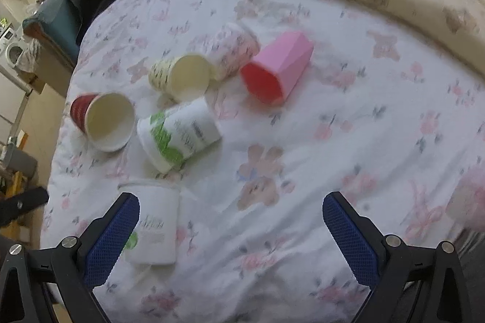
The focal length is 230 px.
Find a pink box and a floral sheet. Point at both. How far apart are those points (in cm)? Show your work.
Pink box: pixel (275, 69), depth ≈ 23.3 cm
Floral sheet: pixel (384, 120), depth ≈ 21.2 cm
Gap in the image plane ≈ 13.8 cm
Depth gap = 23.3 − 21.2 = 2.1 cm
Straight-line distance = √(gap in the image plane² + depth gap²) = √(13.8² + 2.1²) = 14.0 cm
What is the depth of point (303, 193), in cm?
20.7
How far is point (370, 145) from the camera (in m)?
0.206
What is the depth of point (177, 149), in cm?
23.5
